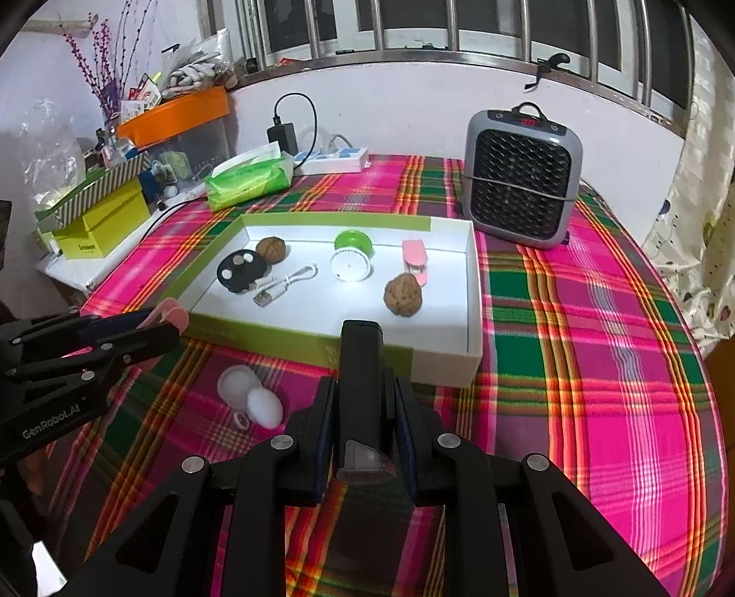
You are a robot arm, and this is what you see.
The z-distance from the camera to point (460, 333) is 0.199 m.
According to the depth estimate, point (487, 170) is 0.244 m from the camera.
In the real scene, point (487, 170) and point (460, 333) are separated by 0.160 m, point to point.
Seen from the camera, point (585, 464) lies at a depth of 0.118 m.
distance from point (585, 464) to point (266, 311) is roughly 0.256 m
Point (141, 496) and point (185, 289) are 0.176 m apart.
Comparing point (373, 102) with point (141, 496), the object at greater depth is point (373, 102).
